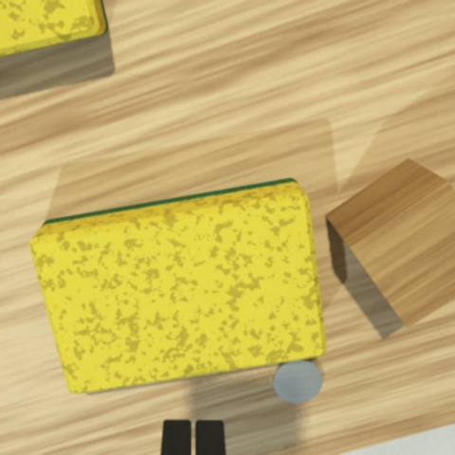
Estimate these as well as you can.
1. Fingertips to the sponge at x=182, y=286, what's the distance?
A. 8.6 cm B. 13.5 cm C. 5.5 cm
A
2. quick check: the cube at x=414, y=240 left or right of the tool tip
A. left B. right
B
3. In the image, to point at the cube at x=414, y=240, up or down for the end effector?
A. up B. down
A
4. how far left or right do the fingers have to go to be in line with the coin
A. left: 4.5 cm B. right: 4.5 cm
B
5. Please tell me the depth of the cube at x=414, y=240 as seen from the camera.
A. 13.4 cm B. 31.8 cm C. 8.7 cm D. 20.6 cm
D
